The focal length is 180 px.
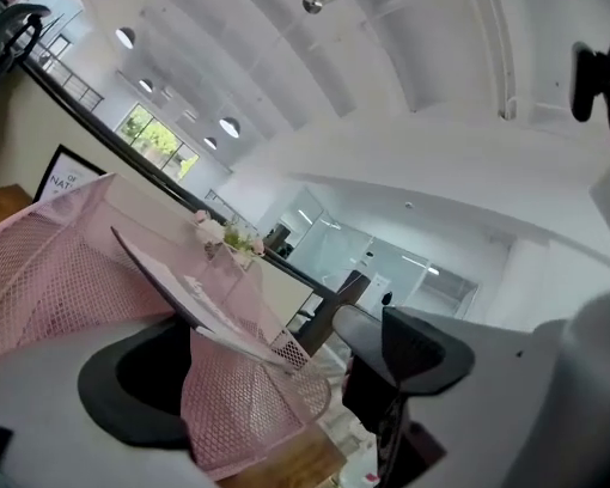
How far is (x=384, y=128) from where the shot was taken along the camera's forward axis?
7.107 ft

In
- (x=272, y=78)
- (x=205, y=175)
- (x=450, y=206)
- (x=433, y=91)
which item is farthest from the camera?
(x=205, y=175)

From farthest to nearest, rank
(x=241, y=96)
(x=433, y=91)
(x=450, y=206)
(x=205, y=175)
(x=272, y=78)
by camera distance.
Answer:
(x=205, y=175)
(x=241, y=96)
(x=272, y=78)
(x=433, y=91)
(x=450, y=206)

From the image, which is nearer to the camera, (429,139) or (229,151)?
(429,139)

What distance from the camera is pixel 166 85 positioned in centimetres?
328.9

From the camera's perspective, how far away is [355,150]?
231.5 centimetres

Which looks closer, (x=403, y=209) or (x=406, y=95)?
(x=406, y=95)

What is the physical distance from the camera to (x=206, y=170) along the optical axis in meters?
5.325

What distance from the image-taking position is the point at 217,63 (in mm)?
2719

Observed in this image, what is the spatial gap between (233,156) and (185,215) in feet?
20.528

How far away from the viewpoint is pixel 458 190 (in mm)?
1238

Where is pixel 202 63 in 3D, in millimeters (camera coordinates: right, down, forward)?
(-2482, -4401, 2765)

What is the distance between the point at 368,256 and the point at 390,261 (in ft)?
7.113

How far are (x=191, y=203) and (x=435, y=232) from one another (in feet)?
11.820

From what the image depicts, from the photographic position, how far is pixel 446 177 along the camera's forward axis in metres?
1.353

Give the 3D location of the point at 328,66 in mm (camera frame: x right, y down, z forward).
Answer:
(435, -2840, 2118)

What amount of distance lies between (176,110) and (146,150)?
1607mm

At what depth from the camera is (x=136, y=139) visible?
3.757m

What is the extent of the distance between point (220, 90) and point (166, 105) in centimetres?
198.8

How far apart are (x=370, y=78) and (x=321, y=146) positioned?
1.370 metres

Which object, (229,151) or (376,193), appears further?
(229,151)

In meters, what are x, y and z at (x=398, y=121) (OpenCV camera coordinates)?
(1.351, -1.674, 2.054)

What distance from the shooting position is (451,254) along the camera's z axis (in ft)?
8.874
